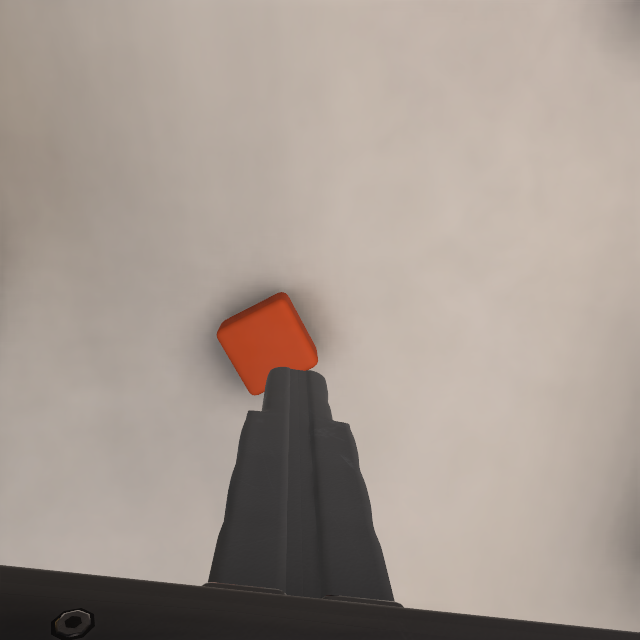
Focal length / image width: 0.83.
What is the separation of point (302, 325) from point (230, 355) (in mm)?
40

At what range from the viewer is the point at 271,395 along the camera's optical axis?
0.17 m

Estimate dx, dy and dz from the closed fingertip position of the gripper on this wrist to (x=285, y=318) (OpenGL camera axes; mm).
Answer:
(-7, 31, -59)

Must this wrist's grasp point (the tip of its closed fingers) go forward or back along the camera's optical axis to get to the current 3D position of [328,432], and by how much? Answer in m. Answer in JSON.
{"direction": "back", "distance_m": 0.055}

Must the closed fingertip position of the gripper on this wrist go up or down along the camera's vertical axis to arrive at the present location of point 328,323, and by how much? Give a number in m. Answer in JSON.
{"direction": "up", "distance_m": 0.028}

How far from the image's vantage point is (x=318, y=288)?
0.29 metres

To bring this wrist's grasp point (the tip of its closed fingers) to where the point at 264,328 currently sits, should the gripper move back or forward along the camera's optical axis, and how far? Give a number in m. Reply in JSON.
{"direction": "forward", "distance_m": 0.060}

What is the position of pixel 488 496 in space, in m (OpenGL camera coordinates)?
(0.101, -0.106, -0.323)

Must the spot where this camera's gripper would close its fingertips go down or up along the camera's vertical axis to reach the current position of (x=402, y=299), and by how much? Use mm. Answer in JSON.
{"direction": "up", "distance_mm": 41}

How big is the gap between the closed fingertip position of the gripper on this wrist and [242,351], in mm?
70

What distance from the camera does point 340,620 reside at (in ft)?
0.23

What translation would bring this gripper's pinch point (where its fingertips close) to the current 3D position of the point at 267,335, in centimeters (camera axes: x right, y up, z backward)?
(-1.6, 2.2, -6.1)

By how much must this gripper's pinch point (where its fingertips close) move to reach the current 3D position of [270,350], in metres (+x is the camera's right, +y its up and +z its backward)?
(-0.015, 0.015, -0.063)

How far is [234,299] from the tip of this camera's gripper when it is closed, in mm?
97

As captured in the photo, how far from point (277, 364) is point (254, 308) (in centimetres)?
3.1

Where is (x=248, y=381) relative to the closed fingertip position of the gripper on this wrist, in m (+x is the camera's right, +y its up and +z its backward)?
(-0.026, -0.001, -0.067)

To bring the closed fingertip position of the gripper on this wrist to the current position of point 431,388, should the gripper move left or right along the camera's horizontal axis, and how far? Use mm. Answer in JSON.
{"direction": "right", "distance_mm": 73}

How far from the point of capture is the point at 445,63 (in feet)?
0.86

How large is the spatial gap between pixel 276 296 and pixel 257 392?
0.164ft

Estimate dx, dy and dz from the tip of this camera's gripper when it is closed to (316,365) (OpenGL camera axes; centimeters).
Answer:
(0.8, 0.5, -9.1)
